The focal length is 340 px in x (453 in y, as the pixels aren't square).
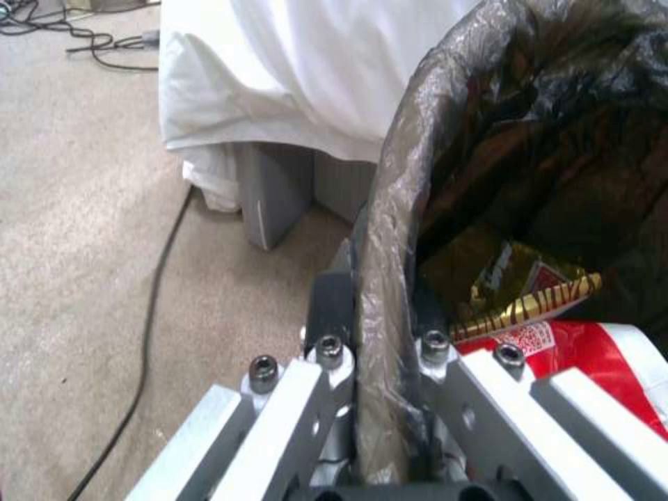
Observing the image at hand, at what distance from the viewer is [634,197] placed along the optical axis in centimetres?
16.0

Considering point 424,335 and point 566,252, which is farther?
point 566,252

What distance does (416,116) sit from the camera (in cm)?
11.9

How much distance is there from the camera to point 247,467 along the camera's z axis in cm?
6.8

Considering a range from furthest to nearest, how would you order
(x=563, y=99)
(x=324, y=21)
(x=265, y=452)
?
(x=324, y=21), (x=563, y=99), (x=265, y=452)

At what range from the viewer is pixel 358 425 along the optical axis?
9.4 centimetres

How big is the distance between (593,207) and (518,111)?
0.058 m

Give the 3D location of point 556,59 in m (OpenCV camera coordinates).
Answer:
(0.097, -0.063, 0.146)

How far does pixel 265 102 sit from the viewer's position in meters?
0.282

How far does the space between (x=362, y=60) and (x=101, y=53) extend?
1.057 meters

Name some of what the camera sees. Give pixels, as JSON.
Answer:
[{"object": "yellow-and-gold snack wrapper", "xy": [515, 288]}]

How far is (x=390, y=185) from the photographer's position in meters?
0.112

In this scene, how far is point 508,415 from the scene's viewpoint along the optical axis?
0.071 metres

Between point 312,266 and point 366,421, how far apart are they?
439mm

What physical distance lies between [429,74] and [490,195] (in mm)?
81

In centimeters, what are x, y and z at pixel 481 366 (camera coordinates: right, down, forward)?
(3.7, 2.1, 8.4)

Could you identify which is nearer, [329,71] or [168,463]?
[168,463]

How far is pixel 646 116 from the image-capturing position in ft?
0.470
